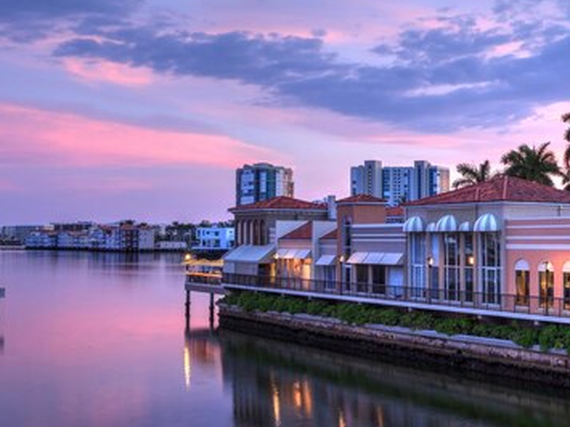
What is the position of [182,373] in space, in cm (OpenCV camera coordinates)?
(-498, 780, 3796)

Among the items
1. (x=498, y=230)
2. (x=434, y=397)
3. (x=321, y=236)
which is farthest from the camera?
(x=321, y=236)

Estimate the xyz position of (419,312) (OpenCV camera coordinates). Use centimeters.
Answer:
(681, 500, 3838)

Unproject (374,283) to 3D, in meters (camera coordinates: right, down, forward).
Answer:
(5.20, 4.05, 44.26)

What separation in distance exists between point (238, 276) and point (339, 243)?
1155cm

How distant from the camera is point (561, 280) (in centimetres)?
3249

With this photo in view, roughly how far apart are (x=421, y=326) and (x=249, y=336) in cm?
1659

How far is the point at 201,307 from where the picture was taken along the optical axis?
74.7 meters

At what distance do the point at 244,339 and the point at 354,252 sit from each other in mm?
9338

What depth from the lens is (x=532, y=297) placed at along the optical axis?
30715 mm

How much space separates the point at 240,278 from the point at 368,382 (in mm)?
24622

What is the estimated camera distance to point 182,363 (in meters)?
40.9

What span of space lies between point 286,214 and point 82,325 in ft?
55.6

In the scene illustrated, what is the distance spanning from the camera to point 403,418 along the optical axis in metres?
26.7

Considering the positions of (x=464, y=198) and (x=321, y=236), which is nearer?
(x=464, y=198)

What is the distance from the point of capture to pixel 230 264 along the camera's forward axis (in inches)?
2330

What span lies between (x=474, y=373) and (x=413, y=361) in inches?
167

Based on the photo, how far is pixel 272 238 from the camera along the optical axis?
56452 mm

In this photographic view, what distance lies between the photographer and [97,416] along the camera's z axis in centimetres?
2855

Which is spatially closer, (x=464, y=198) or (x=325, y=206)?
(x=464, y=198)

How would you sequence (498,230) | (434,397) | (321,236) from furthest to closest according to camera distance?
1. (321,236)
2. (498,230)
3. (434,397)

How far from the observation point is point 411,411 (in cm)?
2753
